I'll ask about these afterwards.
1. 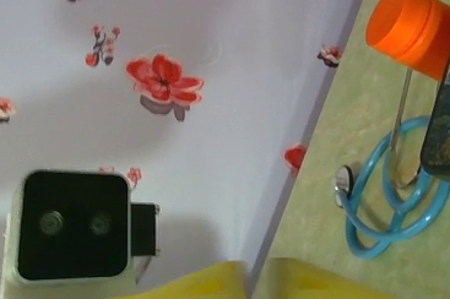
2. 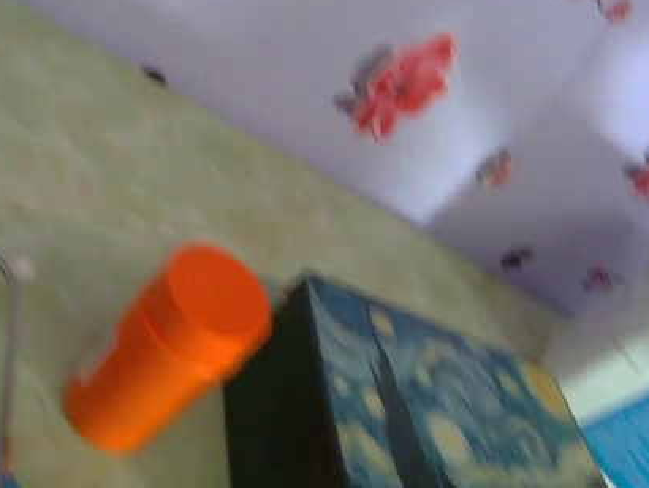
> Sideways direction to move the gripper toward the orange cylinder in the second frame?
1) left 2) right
1) left
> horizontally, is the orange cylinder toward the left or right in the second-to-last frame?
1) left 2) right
2) right
